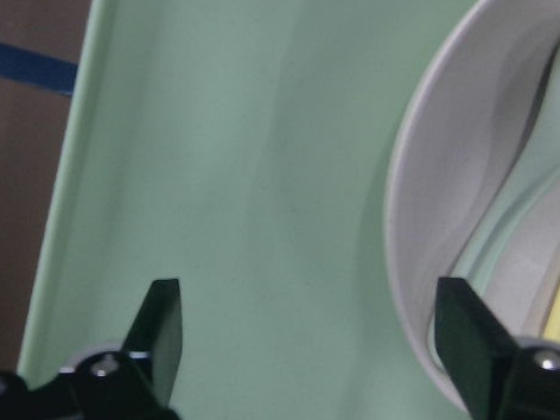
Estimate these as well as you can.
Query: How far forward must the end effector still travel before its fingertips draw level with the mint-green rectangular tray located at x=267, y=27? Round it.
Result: ~4 cm
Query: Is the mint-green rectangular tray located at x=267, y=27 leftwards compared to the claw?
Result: yep
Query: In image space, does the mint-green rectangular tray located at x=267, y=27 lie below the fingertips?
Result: nope
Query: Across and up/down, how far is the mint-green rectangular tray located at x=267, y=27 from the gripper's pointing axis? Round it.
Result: 1 cm left; 8 cm up
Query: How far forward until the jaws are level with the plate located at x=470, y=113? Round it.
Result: ~6 cm
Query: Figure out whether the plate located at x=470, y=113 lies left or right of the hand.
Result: right
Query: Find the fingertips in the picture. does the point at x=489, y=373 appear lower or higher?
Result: lower
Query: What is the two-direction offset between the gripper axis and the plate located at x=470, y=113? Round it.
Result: 6 cm right; 5 cm up
